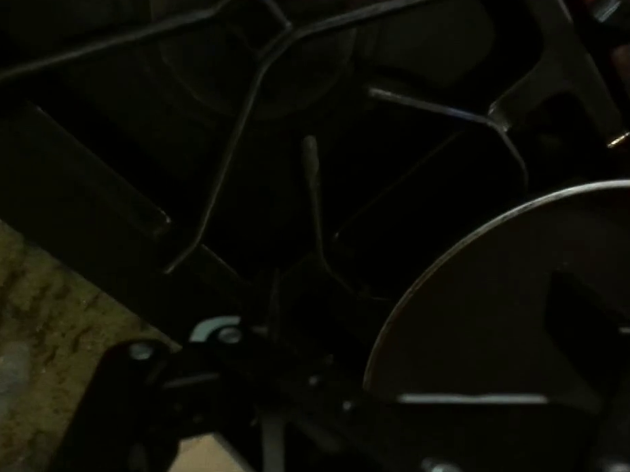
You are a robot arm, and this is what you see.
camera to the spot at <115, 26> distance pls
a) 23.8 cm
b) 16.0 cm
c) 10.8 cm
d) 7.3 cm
a) 23.8 cm
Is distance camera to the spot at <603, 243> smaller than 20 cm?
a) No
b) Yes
a) No
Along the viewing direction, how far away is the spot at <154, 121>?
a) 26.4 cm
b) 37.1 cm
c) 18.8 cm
a) 26.4 cm
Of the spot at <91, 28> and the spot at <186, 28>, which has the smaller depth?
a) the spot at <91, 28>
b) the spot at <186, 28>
b) the spot at <186, 28>
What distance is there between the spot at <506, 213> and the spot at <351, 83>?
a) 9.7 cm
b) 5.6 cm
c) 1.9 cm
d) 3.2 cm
a) 9.7 cm
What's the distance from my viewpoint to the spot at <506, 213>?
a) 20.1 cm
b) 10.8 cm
a) 20.1 cm
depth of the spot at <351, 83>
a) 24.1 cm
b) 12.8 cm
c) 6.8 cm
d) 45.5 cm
a) 24.1 cm
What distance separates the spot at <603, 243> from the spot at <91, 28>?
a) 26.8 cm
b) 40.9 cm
a) 26.8 cm
